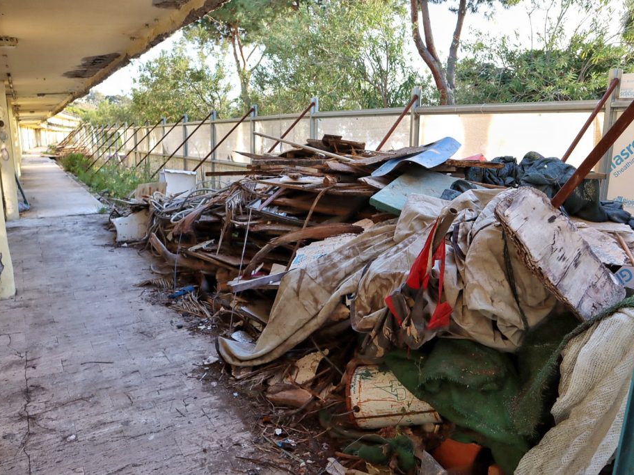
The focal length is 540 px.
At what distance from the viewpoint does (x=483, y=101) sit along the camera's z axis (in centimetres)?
1434

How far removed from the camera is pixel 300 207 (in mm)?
5817

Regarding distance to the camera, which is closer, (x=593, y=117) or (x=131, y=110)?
(x=593, y=117)

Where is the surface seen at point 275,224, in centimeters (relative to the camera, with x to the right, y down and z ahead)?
(-46, -14, 597)

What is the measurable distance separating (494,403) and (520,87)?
1273 cm

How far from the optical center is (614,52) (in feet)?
41.4

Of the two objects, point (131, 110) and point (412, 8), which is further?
point (131, 110)

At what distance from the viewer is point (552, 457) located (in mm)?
2514

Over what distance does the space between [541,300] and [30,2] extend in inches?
245

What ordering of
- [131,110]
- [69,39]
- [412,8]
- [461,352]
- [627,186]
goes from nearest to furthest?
[461,352]
[627,186]
[69,39]
[412,8]
[131,110]

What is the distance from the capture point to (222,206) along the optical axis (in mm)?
7217

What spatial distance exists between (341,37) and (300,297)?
1238 cm

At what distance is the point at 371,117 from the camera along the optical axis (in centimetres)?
818

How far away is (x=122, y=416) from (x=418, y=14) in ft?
51.8

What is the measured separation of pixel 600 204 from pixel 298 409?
3.01 m

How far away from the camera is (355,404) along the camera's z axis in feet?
11.5

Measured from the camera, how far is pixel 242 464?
3354mm

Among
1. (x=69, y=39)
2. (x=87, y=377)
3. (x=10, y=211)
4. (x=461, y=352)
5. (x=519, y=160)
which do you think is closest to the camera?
(x=461, y=352)

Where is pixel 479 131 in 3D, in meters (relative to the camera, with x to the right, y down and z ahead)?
(2.01, -1.32, 6.64)

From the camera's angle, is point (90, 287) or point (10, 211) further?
point (10, 211)

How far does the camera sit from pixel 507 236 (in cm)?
293

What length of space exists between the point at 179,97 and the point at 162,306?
64.2ft

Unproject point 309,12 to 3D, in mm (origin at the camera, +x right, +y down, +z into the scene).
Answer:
(-236, -6988, 16689)
